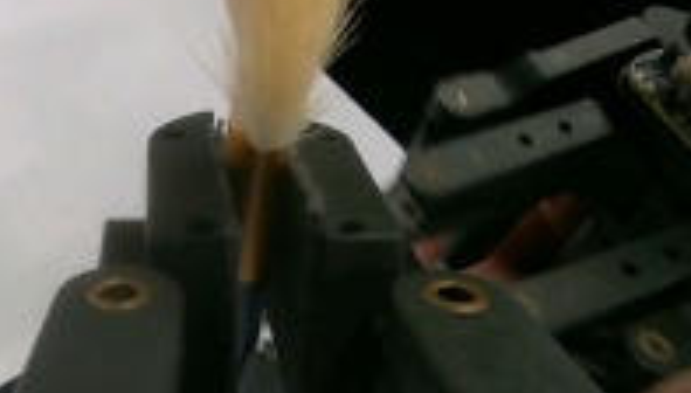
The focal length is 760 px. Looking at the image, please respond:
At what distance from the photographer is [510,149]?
0.522 feet

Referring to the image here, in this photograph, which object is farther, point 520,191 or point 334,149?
point 520,191

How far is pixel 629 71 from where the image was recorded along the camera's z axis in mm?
174

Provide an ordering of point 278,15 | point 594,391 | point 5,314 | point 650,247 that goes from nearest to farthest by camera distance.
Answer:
point 594,391
point 278,15
point 650,247
point 5,314

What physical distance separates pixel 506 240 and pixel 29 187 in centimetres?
15.5

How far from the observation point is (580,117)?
0.559 feet

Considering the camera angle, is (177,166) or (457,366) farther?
(177,166)

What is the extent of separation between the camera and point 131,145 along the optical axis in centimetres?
30.8

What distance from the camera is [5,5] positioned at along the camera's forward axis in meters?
0.30

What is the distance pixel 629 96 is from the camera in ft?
0.57

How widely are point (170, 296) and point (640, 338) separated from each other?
92mm

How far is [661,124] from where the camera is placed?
0.17 metres

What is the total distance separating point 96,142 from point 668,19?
19.8 cm

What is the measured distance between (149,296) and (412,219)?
0.266 feet

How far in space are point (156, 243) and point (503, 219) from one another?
118 mm

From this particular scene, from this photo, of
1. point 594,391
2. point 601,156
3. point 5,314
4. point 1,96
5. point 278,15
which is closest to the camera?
point 594,391

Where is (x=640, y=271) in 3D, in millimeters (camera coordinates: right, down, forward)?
(50, 14, 144)

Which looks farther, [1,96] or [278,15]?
[1,96]

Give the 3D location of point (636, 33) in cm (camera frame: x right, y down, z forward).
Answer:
(6.3, -3.6, 18.7)

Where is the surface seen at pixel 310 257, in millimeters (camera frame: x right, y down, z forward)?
(-4, 7, 87)

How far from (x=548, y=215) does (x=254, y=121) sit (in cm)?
11.5

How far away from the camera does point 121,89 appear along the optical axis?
329 mm

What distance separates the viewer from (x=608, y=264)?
0.474ft
